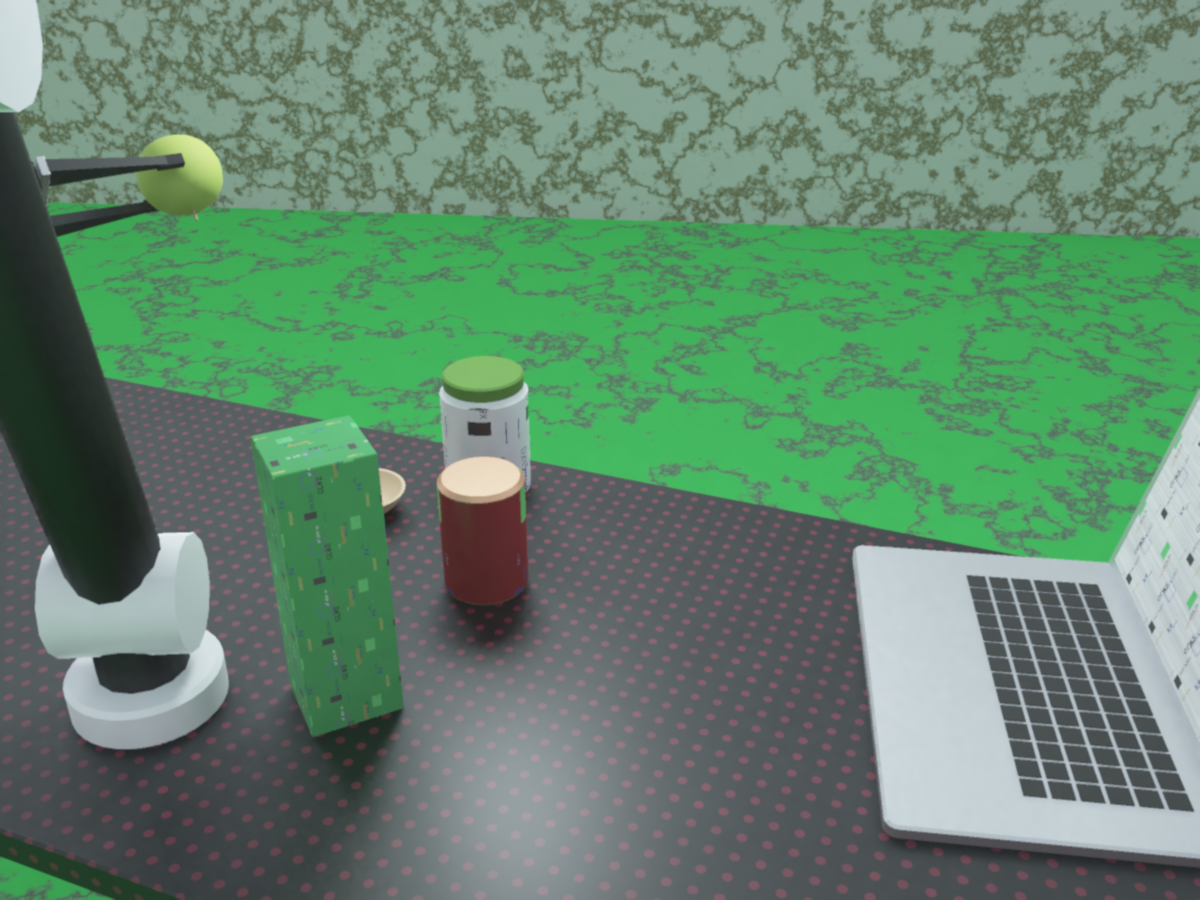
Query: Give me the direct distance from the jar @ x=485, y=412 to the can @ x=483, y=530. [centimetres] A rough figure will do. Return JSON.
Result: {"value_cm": 16}
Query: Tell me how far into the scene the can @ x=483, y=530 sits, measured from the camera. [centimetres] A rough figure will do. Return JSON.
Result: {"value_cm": 96}
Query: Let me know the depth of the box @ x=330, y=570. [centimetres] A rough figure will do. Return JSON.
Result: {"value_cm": 80}
